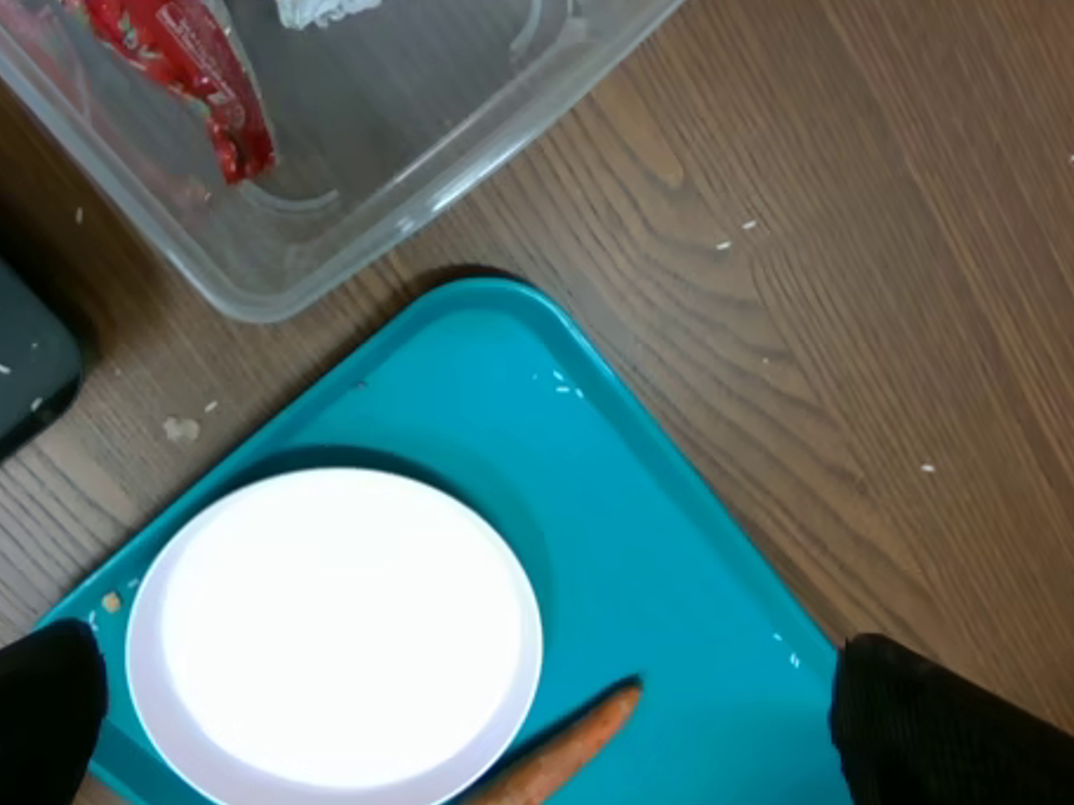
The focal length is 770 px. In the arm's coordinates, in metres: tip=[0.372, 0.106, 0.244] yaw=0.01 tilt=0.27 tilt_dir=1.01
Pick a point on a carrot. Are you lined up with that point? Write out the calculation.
Carrot: pixel (540, 775)
Where the gripper would land: (387, 342)
Offset right in the picture ≈ 0.072 m
Offset up in the picture ≈ -0.217 m
Picture right, in the arm's axes = (cos(yaw), sin(yaw)) = (cos(0.01), sin(0.01)) = (1.000, 0.010)
Picture up, in the arm's axes = (-sin(yaw), cos(yaw)) = (-0.010, 1.000)
Move = offset right × picture right + offset up × picture up = 0.072 × (1.000, 0.010) + (-0.217) × (-0.010, 1.000) = (0.074, -0.216) m
Target = tip + move = (0.372, 0.106) + (0.074, -0.216) = (0.446, -0.110) m
Length of the move = √(0.074² + (-0.216)²) = 0.228 m
Lined up (within 0.02 m)? 0.228 ≥ 0.02, so no
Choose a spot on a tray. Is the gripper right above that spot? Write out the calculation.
Tray: pixel (476, 403)
Where the gripper would land: (387, 342)
Offset right in the picture ≈ 0.040 m
Offset up in the picture ≈ -0.029 m
Picture right, in the arm's axes = (cos(yaw), sin(yaw)) = (cos(0.01), sin(0.01)) = (1.000, 0.010)
Picture up, in the arm's axes = (-sin(yaw), cos(yaw)) = (-0.010, 1.000)
Move = offset right × picture right + offset up × picture up = 0.040 × (1.000, 0.010) + (-0.029) × (-0.010, 1.000) = (0.040, -0.029) m
Target = tip + move = (0.372, 0.106) + (0.040, -0.029) = (0.412, 0.077) m
Length of the move = √(0.040² + (-0.029)²) = 0.049 m
Lined up (within 0.02 m)? 0.049 ≥ 0.02, so no
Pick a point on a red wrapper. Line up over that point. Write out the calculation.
Red wrapper: pixel (163, 22)
Where the gripper would land: (387, 342)
Offset right in the picture ≈ -0.077 m
Offset up in the picture ≈ 0.118 m
Picture right, in the arm's axes = (cos(yaw), sin(yaw)) = (cos(0.01), sin(0.01)) = (1.000, 0.010)
Picture up, in the arm's axes = (-sin(yaw), cos(yaw)) = (-0.010, 1.000)
Move = offset right × picture right + offset up × picture up = -0.077 × (1.000, 0.010) + 0.118 × (-0.010, 1.000) = (-0.078, 0.117) m
Target = tip + move = (0.372, 0.106) + (-0.078, 0.117) = (0.294, 0.223) m
Length of the move = √((-0.078)² + 0.117²) = 0.141 m
Lined up to begin with (within 0.02 m)? 0.141 ≥ 0.02, so no
